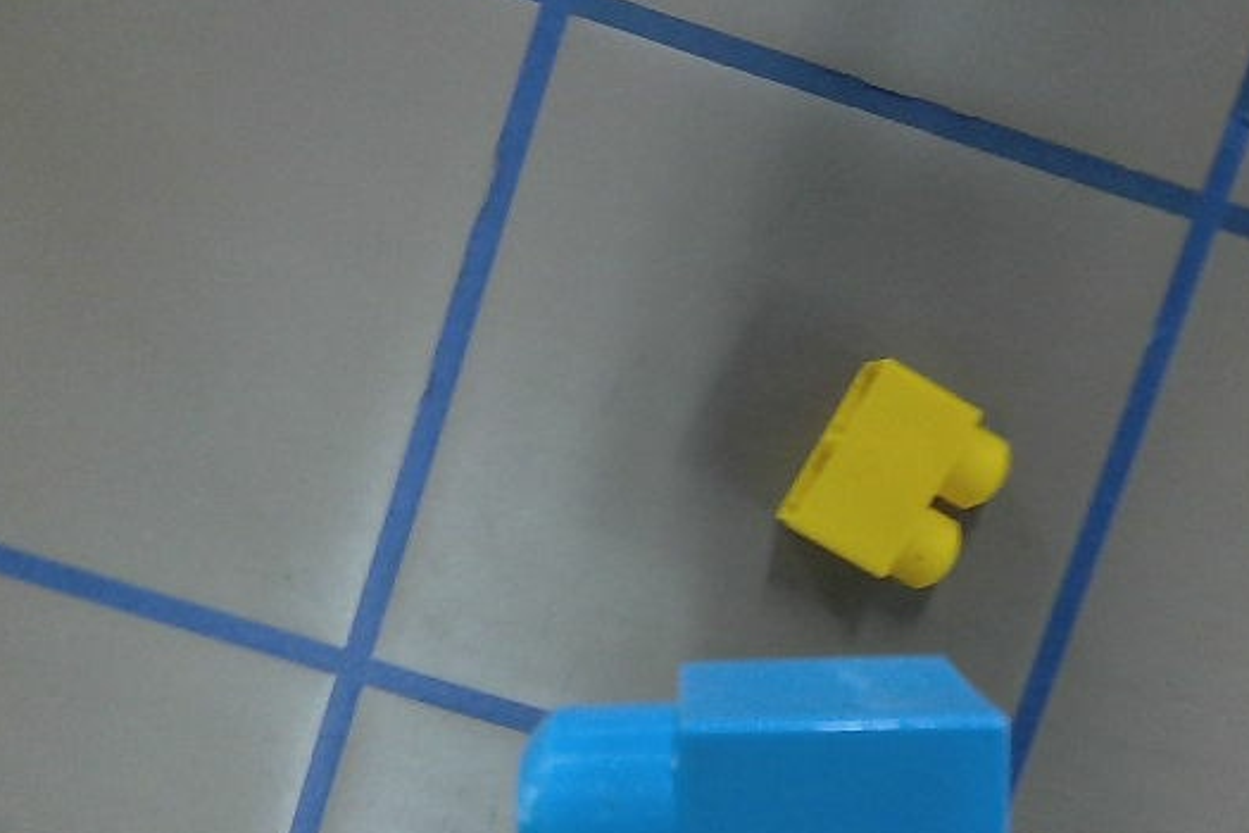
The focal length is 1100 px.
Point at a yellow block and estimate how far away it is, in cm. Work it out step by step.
Pixel: (905, 446)
Endpoints: (852, 561), (951, 393)
Size in the image = √((951 - 852)² + (561 - 393)²) = 195 px
Physical size ≈ 6.3 cm
Distance from the camera = focal length × physical size / size in the image = 1100 × 6.3 / 195 = 35.5 cm
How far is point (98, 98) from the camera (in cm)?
36.9
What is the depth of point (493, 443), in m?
0.386
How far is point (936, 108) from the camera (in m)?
0.381
